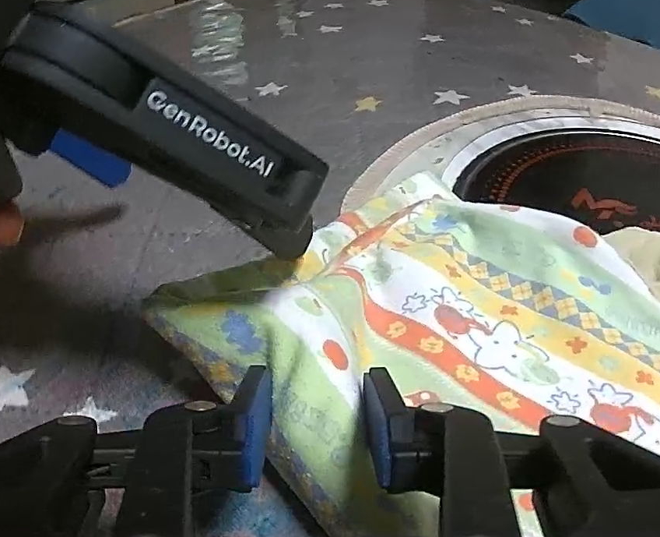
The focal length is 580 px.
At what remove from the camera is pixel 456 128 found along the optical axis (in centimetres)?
35.8

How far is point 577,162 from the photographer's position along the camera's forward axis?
0.331 m

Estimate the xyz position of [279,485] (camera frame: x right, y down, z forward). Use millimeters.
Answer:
(-16, 68, 172)

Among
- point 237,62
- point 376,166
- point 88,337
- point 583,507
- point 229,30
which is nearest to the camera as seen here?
point 583,507

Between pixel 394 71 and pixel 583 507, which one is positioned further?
pixel 394 71

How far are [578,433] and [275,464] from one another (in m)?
0.098

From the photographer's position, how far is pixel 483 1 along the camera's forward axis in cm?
61.5

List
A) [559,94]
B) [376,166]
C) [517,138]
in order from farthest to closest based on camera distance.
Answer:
[559,94] → [517,138] → [376,166]

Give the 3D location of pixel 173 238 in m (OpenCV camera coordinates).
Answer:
(-0.076, -0.014, 0.273)

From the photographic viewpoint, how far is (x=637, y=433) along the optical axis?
0.157m

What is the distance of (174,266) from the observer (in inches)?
10.13

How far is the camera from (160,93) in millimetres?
123

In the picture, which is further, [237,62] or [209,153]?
[237,62]

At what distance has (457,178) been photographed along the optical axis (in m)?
0.317

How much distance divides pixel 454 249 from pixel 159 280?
0.128 m

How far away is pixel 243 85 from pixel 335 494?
1.139 ft

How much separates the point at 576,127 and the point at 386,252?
0.223 m

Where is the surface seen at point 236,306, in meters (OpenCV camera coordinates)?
(-0.029, 0.012, 0.181)

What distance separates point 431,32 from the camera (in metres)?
0.514

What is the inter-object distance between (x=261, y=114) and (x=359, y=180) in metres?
0.108

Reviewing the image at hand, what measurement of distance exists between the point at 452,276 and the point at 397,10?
458 millimetres

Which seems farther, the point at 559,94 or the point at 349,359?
the point at 559,94

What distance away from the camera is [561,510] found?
74 millimetres
